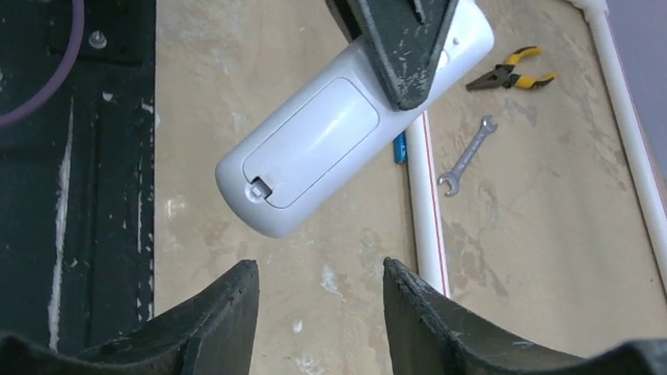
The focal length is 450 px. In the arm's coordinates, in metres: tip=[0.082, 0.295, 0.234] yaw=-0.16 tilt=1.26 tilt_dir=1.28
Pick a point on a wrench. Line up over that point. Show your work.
Wrench: at (451, 177)
Where the gripper would land: (207, 335)
Error right in the picture ≈ 0.236 m
Error up in the picture ≈ 0.170 m
Picture right, in the arm's axes = (cos(yaw), sin(yaw)) = (cos(-0.16), sin(-0.16)) = (0.987, -0.159)
Picture up, in the arm's axes = (-sin(yaw), cos(yaw)) = (0.159, 0.987)
Move = error right × picture right + error up × picture up = 0.236 × (0.987, -0.159) + 0.170 × (0.159, 0.987) = (0.260, 0.130) m
Goal = tip + move = (0.082, 0.295) + (0.260, 0.130) = (0.342, 0.425) m
Distance to move = √(0.260² + 0.130²) = 0.291 m
Lined up before moving (within 0.02 m)? 0.291 ≥ 0.02, so no
